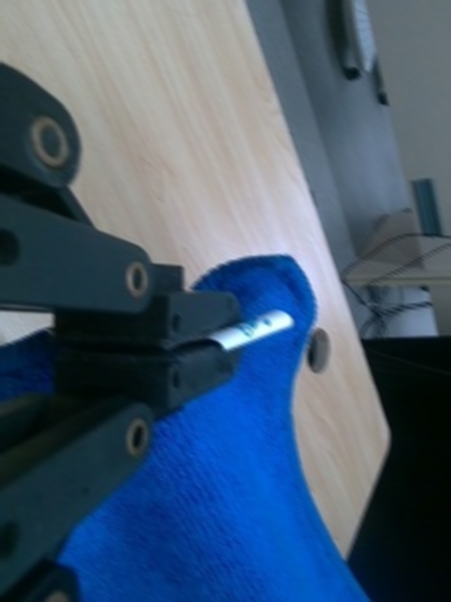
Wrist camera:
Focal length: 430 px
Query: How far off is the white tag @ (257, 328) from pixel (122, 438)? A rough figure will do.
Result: Straight line: 0.05 m.
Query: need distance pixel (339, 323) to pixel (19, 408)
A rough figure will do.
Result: roughly 0.47 m
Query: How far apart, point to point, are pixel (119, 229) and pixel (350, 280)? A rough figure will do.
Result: It's about 1.61 m.
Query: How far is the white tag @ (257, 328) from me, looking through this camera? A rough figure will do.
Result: About 0.11 m from the camera.
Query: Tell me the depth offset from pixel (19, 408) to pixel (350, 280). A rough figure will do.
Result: By about 1.71 m.
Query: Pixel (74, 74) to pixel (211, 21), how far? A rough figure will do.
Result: I'd say 0.15 m.
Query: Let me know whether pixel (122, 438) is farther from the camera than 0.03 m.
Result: yes
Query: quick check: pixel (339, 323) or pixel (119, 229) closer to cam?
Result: Pixel (119, 229) is nearer.
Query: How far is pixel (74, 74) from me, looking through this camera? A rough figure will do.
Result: 0.25 m.
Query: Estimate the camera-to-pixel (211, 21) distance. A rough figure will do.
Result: I'd say 0.34 m.
